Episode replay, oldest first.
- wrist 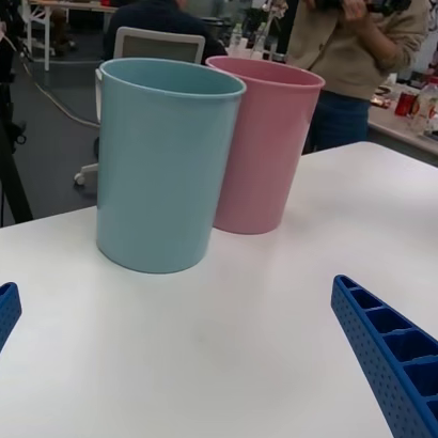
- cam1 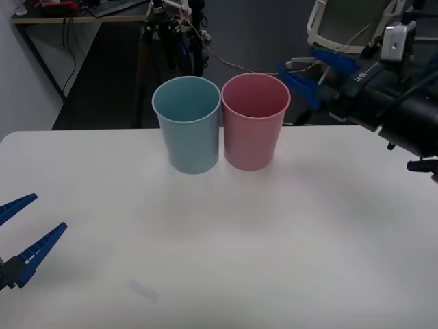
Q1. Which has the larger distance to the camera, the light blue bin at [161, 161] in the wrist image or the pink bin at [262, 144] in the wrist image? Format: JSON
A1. {"estimate": "pink bin"}

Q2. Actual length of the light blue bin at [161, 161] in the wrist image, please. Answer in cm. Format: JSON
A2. {"estimate_cm": 25.2}

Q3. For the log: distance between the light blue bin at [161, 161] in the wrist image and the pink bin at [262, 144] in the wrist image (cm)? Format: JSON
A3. {"estimate_cm": 16.5}

